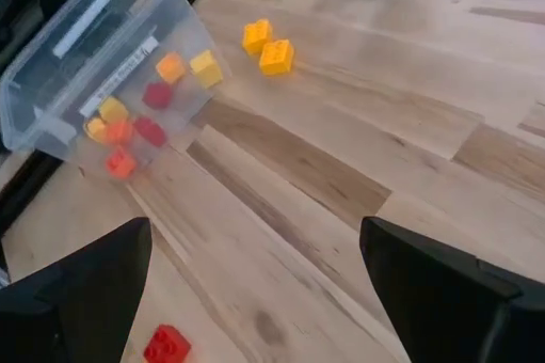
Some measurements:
find the forward offset of the yellow block at column 257, row 30 from the fingertips along the gripper's pointing direction
36.7 cm
find the forward offset of the red block at column 158, row 96 from the fingertips along the gripper's pointing direction
30.7 cm
find the forward offset of the small yellow cube at column 276, row 59 from the fingertips along the gripper's pointing direction
31.5 cm
Which direction, left or right, aligns the end effector with the red block at column 158, row 96?
left
Horizontal and vertical move so the jaws point at the small yellow cube at column 276, row 59?
right: 4.5 cm; up: 3.6 cm
Is the robot's tool lined up with the yellow block at column 257, row 30, allowing 3 cm of error? (Y/N)
N
